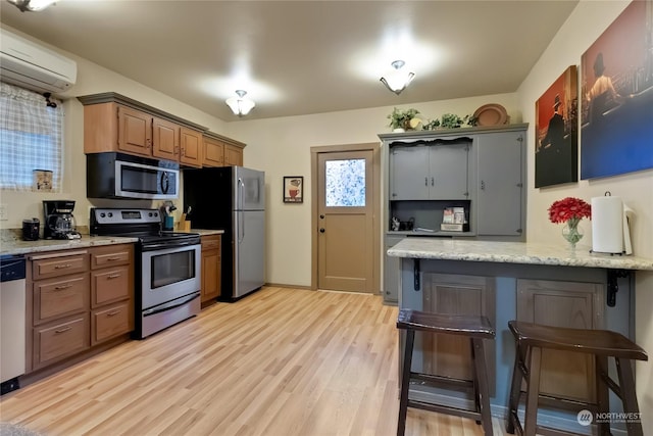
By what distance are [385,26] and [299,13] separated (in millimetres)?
662

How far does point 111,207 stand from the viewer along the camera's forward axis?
3.22 meters

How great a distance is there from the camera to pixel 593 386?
5.30 feet

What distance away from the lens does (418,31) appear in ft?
8.08

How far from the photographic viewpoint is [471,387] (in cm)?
178

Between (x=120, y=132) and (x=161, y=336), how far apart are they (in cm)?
195

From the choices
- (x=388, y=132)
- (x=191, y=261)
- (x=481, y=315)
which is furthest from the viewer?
(x=388, y=132)

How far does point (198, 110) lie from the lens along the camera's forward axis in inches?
174

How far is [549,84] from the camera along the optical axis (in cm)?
264

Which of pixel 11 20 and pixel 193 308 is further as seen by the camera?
pixel 193 308

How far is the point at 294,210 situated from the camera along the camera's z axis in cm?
471

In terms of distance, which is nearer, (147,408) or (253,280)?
(147,408)

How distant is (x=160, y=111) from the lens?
3.31 meters

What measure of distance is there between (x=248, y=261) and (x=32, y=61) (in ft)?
9.19

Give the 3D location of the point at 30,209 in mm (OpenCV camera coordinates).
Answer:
(-2452, -68, 2580)

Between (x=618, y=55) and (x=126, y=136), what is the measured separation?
3663 millimetres

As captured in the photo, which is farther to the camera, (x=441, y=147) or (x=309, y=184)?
(x=309, y=184)

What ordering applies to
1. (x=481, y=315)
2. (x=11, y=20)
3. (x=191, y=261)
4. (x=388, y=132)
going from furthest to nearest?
(x=388, y=132) > (x=191, y=261) > (x=11, y=20) > (x=481, y=315)

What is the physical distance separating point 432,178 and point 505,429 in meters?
2.69

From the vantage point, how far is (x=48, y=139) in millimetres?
2787

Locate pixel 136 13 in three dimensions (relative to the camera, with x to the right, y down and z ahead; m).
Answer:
(-1.37, -1.47, 2.24)

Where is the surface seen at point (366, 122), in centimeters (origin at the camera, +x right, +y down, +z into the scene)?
(56, -134, 436)

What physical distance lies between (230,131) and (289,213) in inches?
67.0
